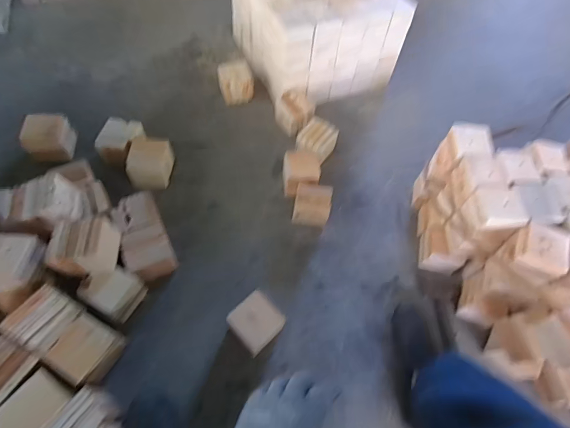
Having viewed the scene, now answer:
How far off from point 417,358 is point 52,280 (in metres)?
0.802

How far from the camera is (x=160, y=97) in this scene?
1274 millimetres

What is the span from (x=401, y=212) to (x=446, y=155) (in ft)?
0.712

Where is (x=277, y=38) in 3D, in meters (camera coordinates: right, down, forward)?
(-0.019, -0.537, 1.040)

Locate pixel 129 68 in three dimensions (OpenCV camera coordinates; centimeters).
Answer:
(-54.1, -51.3, 125.6)

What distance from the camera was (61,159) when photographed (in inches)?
42.43

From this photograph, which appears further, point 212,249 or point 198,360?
point 212,249

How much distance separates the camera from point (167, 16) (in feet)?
4.367

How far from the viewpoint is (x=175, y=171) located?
43.13 inches

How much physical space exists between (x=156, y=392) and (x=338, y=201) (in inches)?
24.85

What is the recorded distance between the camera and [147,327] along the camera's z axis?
85.4 centimetres

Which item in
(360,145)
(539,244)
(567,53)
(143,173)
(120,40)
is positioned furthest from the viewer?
(567,53)

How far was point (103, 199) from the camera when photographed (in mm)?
971

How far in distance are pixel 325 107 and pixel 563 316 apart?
3.013 feet

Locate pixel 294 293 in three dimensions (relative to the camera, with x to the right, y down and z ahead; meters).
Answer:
(0.029, 0.195, 0.892)

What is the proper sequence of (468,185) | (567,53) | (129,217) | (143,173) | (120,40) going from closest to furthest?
(468,185)
(129,217)
(143,173)
(120,40)
(567,53)

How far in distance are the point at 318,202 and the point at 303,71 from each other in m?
0.460

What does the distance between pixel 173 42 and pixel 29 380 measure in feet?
3.751

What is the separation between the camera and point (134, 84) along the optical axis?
1.244 m

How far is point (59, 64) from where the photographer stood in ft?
4.260

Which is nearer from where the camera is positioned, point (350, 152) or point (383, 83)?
point (350, 152)

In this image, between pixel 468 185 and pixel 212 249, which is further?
pixel 212 249

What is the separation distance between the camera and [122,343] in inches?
32.18
